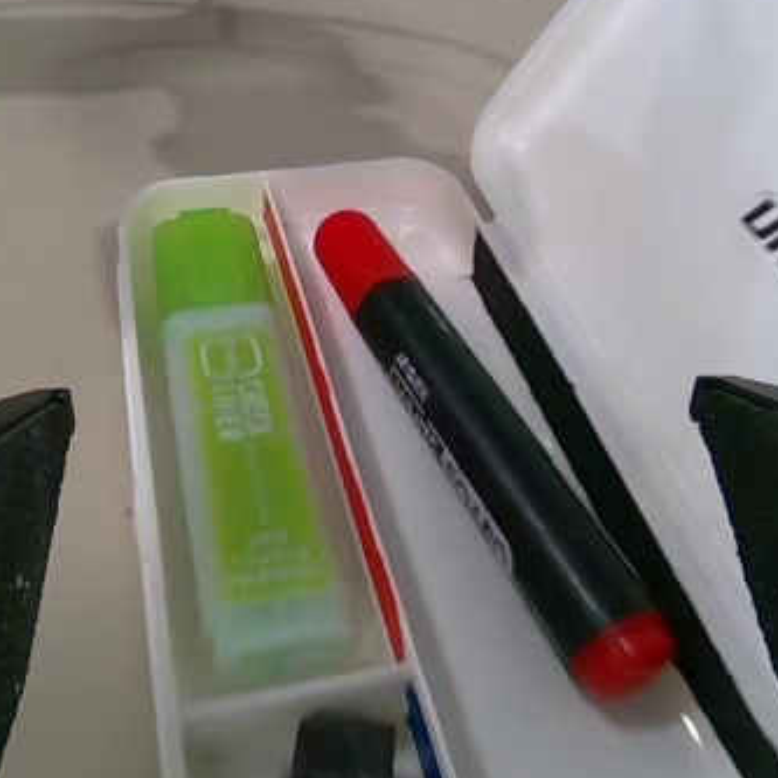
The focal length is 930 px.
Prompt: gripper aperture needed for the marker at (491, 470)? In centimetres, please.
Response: 1.8

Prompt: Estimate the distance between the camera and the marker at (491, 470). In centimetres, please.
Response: 17.6

